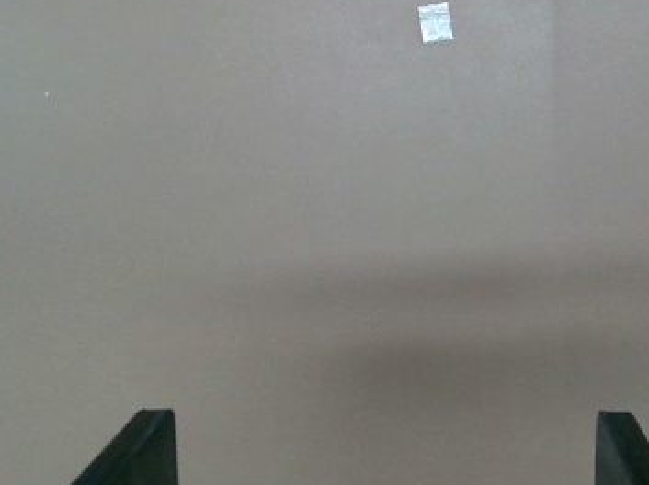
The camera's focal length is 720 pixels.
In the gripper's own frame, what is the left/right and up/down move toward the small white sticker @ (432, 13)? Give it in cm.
1.0 cm right, 14.1 cm up
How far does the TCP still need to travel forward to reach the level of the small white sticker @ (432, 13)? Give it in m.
Approx. 0.416 m
